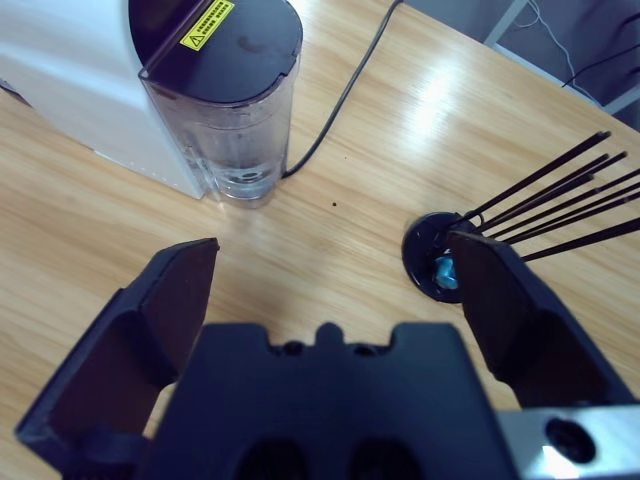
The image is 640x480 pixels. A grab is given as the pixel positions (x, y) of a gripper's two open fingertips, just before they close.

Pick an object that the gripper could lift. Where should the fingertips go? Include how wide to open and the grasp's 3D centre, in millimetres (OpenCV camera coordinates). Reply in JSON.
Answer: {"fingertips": [[549, 187], [598, 184]], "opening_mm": 44, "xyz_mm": [168, -47, 200]}

